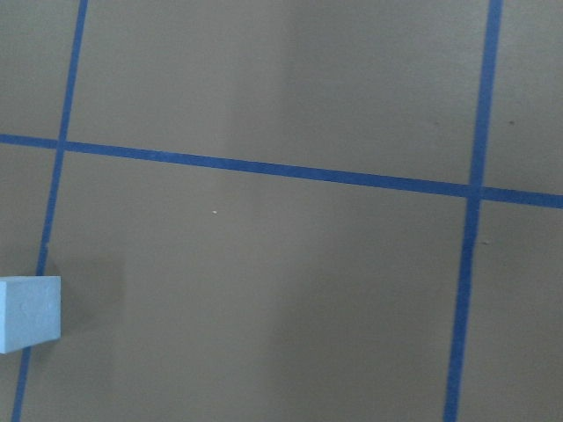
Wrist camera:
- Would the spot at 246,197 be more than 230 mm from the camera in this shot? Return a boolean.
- true
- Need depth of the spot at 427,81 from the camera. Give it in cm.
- Its depth is about 33.0 cm.
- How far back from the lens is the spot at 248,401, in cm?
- 34.6 cm or so.
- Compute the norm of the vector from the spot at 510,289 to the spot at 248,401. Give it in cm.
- They're about 22.9 cm apart.
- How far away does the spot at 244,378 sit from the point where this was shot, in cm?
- It's about 34.8 cm away.
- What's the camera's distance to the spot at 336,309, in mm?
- Somewhere near 335 mm.
